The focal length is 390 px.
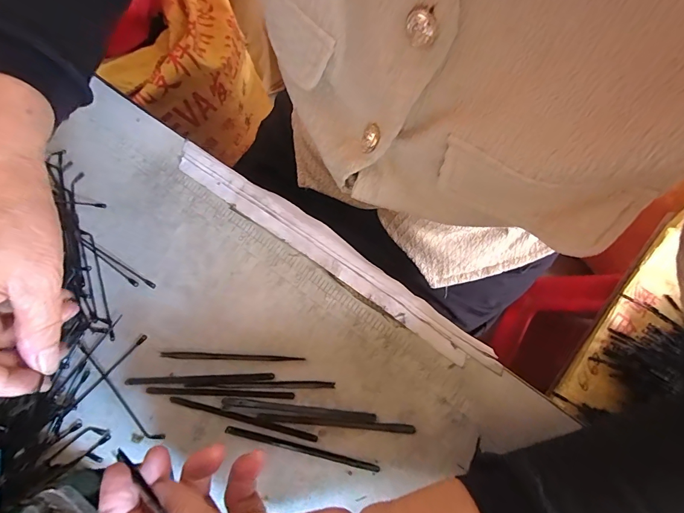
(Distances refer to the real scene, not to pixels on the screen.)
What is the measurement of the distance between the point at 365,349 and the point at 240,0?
32.51 inches

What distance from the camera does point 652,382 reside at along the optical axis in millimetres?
401

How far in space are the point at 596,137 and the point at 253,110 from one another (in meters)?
0.695

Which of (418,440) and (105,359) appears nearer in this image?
(418,440)

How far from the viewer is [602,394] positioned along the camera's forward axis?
1.429 feet

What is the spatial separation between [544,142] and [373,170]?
10.7cm

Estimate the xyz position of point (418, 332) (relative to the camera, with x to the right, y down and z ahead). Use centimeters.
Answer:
(5.0, 4.9, 25.1)

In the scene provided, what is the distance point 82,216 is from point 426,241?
277 mm

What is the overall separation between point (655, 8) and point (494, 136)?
0.069m

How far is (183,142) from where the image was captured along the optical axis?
0.293 metres

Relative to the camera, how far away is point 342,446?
24.4 centimetres

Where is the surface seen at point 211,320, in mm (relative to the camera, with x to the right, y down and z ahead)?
(-89, 43, 264)

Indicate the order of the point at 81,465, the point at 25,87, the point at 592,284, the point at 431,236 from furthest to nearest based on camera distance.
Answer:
the point at 592,284
the point at 431,236
the point at 81,465
the point at 25,87

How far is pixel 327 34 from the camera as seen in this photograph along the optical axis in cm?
21.2

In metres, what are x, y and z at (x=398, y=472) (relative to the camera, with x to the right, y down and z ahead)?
(0.034, 0.132, 0.236)

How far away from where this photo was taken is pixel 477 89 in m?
0.194

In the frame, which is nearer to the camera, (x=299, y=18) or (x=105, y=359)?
(x=299, y=18)

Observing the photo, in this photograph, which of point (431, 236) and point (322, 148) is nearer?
point (322, 148)

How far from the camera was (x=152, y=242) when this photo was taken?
281mm

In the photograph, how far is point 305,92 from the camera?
0.885 ft

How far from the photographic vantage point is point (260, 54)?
95.9cm

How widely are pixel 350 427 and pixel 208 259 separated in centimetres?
14.9

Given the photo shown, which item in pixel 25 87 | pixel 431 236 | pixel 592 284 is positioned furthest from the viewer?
pixel 592 284
